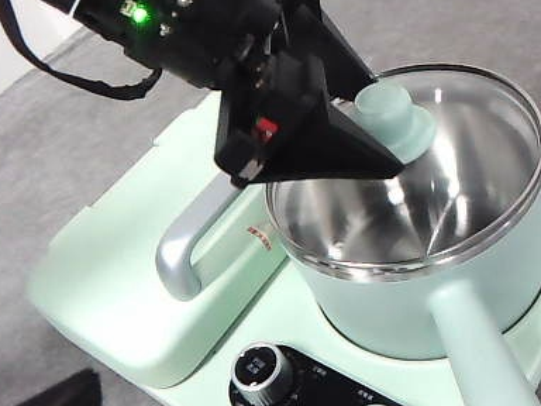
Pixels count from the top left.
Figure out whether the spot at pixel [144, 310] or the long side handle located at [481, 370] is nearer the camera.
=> the long side handle located at [481, 370]
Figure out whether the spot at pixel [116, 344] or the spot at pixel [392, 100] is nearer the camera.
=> the spot at pixel [392, 100]
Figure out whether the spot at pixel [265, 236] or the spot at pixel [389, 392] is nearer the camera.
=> the spot at pixel [389, 392]
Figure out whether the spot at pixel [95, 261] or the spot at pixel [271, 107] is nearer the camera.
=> the spot at pixel [271, 107]
